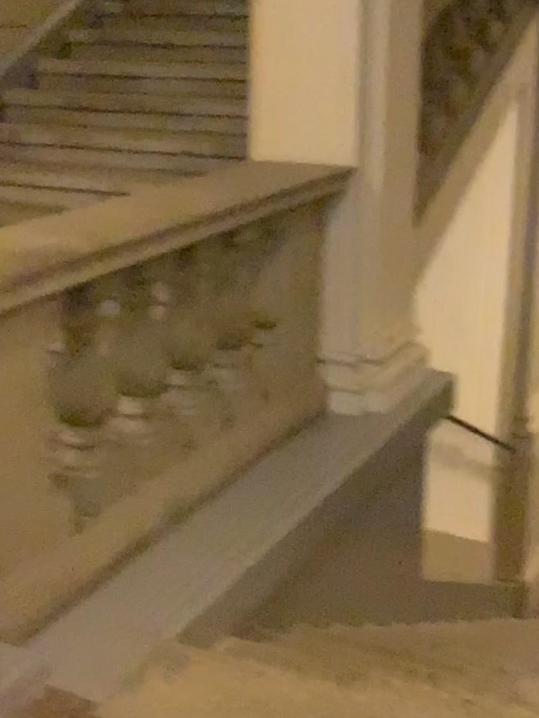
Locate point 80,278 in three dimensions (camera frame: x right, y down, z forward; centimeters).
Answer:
(-46, -19, 297)

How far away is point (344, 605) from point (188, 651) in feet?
5.58

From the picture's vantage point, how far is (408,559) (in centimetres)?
476

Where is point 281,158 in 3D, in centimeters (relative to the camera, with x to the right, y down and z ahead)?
(4, -70, 431)

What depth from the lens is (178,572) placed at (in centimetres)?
322

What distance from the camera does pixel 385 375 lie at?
4.53 metres

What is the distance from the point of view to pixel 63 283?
2905mm

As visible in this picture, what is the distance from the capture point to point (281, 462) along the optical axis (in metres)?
3.98

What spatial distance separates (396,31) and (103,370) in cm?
174

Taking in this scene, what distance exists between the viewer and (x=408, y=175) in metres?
4.49

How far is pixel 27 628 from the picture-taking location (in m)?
2.87

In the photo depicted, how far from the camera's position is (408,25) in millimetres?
4225

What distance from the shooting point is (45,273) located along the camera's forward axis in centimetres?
284

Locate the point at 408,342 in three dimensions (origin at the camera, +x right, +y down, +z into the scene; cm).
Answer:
(53, -7, 470)
